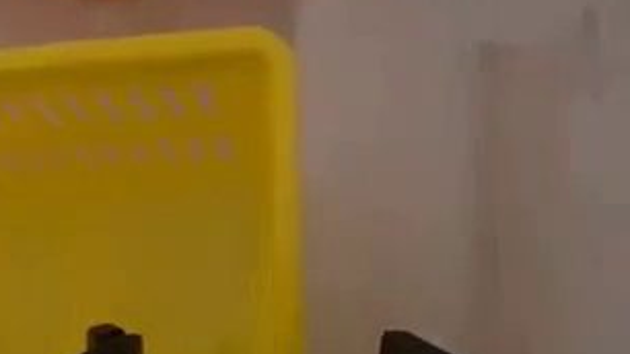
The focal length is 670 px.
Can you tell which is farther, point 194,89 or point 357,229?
point 357,229

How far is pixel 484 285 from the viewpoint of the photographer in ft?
0.56

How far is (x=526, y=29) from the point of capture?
18.5 centimetres

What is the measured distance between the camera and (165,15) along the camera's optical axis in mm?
188

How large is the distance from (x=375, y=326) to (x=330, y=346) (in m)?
0.01

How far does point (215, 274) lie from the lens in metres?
0.17

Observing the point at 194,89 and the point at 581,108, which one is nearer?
the point at 194,89

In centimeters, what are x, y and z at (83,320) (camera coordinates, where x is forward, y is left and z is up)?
(16.5, 6.1, -3.7)

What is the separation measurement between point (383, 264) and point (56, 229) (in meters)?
0.09

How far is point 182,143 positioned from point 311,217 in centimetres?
3.9

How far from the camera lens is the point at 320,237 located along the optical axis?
173 millimetres

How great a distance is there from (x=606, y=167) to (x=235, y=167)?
0.09 meters

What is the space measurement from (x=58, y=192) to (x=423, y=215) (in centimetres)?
9.6

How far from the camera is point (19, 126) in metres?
0.15

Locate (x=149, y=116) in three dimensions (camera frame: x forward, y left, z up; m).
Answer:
(0.146, 0.037, 0.013)

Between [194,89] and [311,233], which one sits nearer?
[194,89]

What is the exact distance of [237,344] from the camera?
164mm

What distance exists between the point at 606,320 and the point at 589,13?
77 mm

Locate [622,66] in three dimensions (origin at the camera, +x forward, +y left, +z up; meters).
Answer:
(0.182, -0.075, 0.027)

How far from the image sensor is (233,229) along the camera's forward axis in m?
0.17

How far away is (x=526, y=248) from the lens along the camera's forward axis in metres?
0.17
